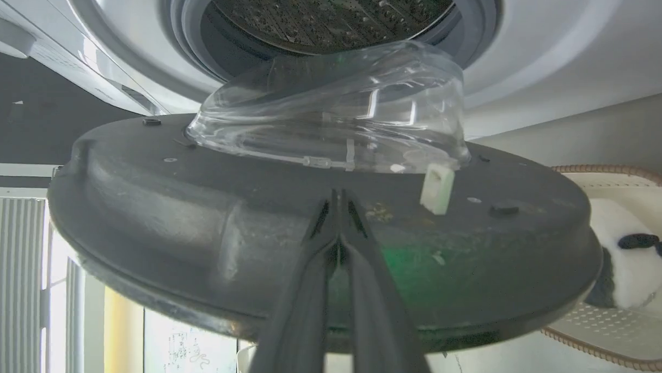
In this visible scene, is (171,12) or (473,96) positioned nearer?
(171,12)

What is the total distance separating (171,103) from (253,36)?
0.17m

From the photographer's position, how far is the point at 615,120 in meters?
0.41

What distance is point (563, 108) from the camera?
0.39 meters

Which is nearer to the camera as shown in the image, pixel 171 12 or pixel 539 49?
pixel 171 12

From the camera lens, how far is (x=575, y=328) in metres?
0.37

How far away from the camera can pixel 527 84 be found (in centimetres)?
31.7

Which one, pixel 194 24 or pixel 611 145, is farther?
pixel 611 145

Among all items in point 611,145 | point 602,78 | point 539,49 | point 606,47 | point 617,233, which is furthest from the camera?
point 611,145

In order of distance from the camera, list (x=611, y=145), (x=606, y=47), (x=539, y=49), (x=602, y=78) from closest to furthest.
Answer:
(x=606, y=47) < (x=539, y=49) < (x=602, y=78) < (x=611, y=145)

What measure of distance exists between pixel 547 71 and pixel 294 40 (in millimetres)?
378

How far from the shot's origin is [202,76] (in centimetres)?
35.5

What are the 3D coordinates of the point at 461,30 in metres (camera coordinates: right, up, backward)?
(0.130, 0.156, -0.260)

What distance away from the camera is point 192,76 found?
0.35 metres

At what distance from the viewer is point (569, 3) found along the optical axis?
19.3 cm

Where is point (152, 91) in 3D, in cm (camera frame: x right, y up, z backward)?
(-26.2, 14.0, -38.6)

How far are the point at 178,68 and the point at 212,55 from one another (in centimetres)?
6.0

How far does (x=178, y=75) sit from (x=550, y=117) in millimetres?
583

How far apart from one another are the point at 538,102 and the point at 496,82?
0.300 ft

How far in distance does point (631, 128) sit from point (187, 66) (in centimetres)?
66.0

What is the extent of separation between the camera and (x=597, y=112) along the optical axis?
42.7 centimetres

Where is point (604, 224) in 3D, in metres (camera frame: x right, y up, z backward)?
(0.377, -0.053, -0.351)

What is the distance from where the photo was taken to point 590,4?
185mm
